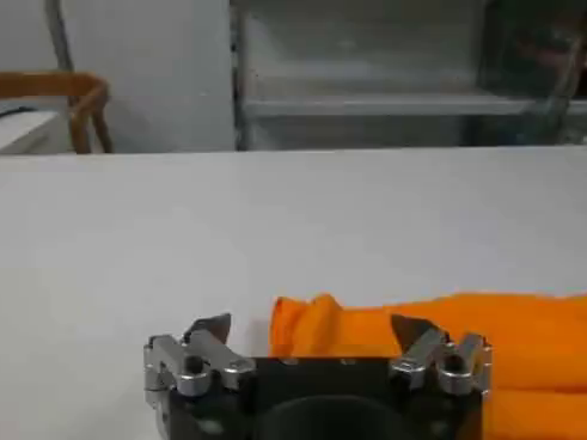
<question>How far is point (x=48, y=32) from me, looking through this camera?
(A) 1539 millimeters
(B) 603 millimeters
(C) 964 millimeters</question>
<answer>A</answer>
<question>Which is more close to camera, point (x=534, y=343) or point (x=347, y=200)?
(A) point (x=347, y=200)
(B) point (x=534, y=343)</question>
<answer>B</answer>
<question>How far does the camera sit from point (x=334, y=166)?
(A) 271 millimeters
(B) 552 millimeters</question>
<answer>B</answer>
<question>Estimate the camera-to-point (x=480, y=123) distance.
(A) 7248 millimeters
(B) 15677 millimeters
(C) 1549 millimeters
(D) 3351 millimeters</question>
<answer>C</answer>
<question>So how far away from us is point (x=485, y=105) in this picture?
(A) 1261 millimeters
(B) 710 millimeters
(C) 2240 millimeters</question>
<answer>A</answer>
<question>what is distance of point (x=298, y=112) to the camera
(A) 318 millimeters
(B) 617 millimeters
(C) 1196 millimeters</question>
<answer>C</answer>
